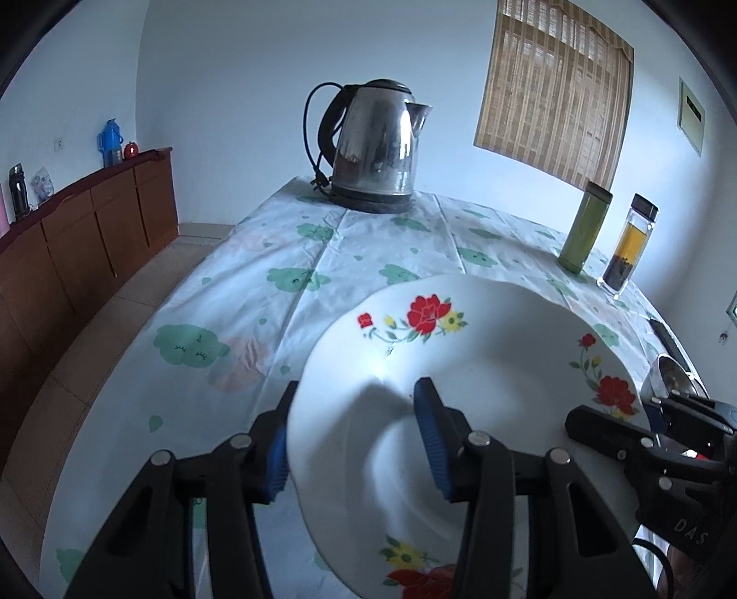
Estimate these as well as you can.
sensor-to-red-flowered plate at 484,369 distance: 144 mm
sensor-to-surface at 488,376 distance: 141 mm
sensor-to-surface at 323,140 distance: 490 mm
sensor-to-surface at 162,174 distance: 1519 mm
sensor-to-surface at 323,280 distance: 289 mm
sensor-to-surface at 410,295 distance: 148 mm
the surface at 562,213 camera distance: 1542 mm
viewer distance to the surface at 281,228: 380 mm
